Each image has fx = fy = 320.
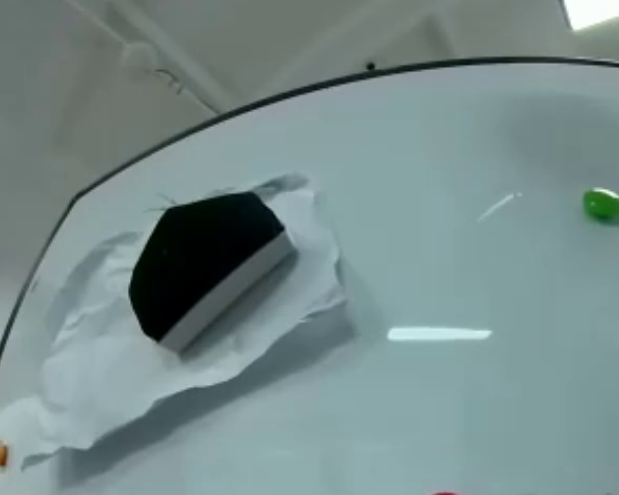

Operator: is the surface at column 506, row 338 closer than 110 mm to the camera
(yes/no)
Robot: no
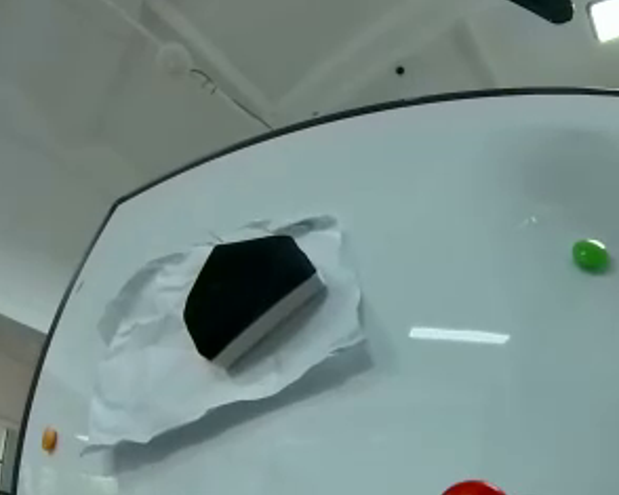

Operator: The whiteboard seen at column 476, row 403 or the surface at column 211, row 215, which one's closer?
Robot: the whiteboard seen at column 476, row 403
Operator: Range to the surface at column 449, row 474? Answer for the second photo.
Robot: 140 mm
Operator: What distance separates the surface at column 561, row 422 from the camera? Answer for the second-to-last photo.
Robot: 97 mm
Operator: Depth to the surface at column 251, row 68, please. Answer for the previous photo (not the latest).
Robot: 2422 mm
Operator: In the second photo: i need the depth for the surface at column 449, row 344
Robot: 195 mm
